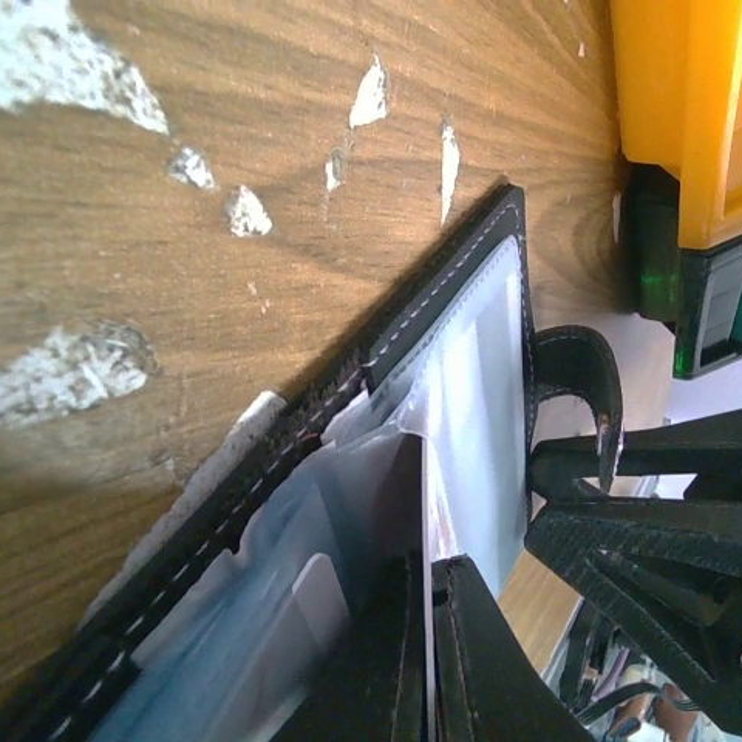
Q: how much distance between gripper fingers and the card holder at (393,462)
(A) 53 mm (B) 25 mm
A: B
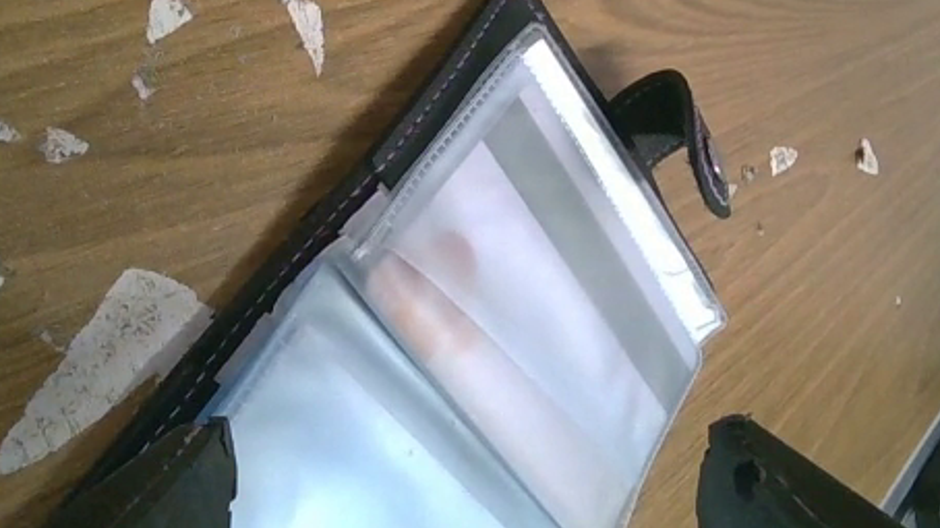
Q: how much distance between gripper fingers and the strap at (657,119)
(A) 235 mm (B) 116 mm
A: B
